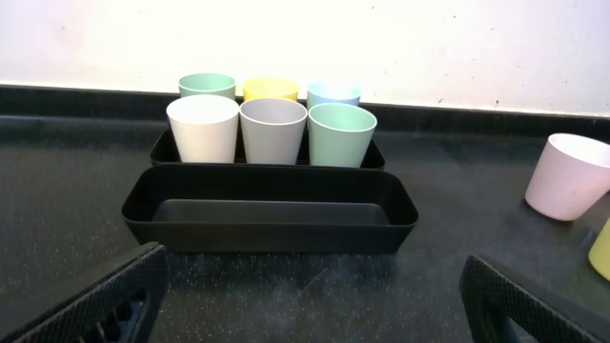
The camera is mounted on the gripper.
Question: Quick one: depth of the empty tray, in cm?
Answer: 28 centimeters.

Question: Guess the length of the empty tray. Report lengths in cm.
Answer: 27 centimeters.

